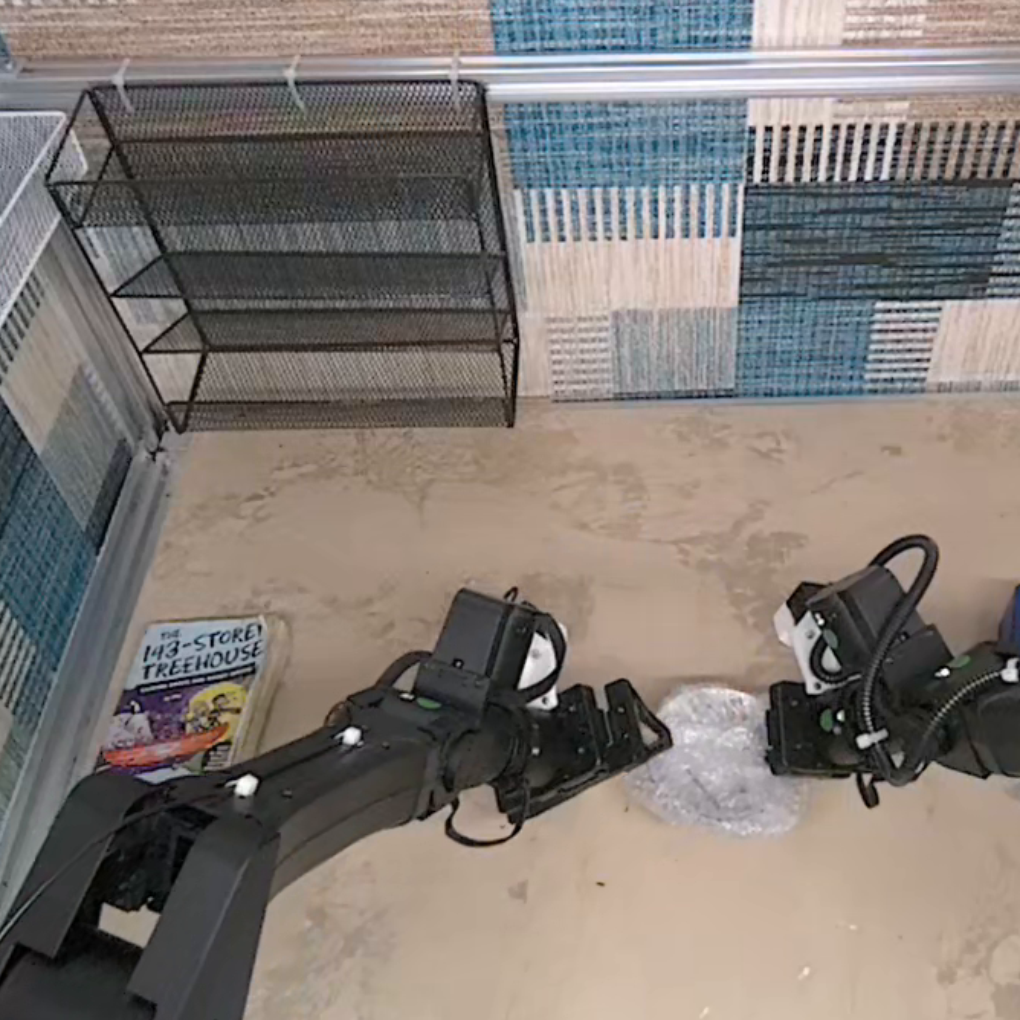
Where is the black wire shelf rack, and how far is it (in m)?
(267, 254), 1.121 m
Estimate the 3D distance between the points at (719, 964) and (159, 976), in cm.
49.6
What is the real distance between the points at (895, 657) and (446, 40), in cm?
61.4
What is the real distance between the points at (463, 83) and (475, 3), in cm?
6.1
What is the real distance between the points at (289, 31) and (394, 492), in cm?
43.3
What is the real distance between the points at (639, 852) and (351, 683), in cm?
30.8
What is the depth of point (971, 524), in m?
1.137
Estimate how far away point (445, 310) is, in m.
1.175
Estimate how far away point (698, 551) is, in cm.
111.4
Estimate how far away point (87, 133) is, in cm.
93.9
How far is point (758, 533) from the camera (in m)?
1.132
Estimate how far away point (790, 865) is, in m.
0.920
